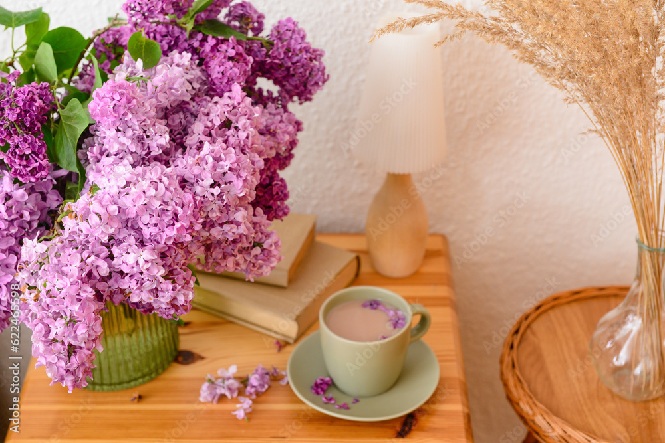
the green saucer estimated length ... 140 mm
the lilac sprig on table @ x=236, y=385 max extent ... 87 mm
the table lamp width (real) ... 91 mm
